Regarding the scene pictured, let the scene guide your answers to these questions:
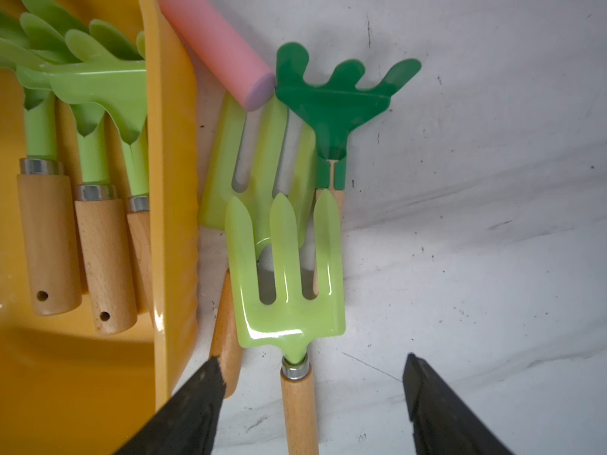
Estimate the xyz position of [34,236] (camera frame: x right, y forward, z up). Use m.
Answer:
(-0.158, 0.159, -0.005)

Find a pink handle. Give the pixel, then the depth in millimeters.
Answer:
[217, 51], 140 millimeters

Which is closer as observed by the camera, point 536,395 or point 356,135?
point 356,135

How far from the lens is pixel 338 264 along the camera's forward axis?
158 millimetres

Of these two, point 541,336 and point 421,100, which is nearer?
point 421,100

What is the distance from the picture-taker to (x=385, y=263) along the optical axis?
177 mm

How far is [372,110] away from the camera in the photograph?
0.15m

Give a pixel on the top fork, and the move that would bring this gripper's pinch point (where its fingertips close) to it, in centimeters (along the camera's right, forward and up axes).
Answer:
[288, 299], offset (-1.5, 6.6, 0.8)

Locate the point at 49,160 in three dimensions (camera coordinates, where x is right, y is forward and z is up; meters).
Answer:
(-0.149, 0.157, 0.036)

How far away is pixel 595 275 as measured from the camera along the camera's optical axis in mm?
174

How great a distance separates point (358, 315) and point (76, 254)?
0.625ft

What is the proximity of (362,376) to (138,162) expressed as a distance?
203mm

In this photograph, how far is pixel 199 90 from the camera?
164 millimetres

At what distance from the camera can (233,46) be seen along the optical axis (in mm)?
140

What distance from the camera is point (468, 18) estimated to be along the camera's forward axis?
15.2cm

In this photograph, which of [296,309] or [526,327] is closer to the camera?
[296,309]

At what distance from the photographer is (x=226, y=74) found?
0.466 feet

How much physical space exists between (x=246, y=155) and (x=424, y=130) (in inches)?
4.63

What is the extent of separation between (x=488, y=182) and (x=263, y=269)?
0.531 feet
